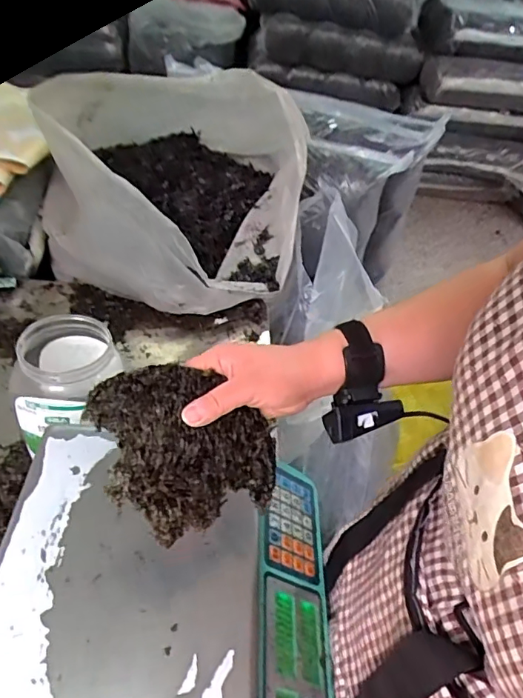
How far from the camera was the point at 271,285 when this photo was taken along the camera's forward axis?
3.339ft

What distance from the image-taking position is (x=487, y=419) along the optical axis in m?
0.255

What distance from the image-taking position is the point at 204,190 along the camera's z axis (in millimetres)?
1157

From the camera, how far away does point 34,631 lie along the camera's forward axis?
1.357 ft

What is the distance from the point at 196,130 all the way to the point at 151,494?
114.6 cm

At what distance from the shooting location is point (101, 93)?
3.728ft

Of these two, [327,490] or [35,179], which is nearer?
[327,490]

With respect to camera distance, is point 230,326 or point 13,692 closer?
point 13,692

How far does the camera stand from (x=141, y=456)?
1.317 feet

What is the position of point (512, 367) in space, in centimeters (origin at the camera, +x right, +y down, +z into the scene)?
(12.0, 0.9, 24.7)

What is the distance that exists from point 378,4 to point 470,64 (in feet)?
1.768

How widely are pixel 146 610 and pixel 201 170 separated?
39.77 inches

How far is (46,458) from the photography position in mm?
525

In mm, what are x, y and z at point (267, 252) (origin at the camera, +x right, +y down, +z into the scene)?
(13, -199, 1065)

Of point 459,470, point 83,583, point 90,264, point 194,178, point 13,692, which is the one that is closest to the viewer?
point 459,470

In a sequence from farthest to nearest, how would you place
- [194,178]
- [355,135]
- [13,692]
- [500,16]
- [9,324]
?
[500,16] → [355,135] → [194,178] → [9,324] → [13,692]

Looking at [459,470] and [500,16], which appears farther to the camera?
[500,16]

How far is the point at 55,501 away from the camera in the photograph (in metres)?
0.492

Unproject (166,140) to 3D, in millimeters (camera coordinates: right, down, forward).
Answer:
(-246, -539, 1336)

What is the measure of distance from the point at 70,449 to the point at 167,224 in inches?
18.26

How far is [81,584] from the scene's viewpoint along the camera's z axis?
445mm

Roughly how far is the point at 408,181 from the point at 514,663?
4.535ft

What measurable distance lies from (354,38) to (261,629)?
270.8 centimetres
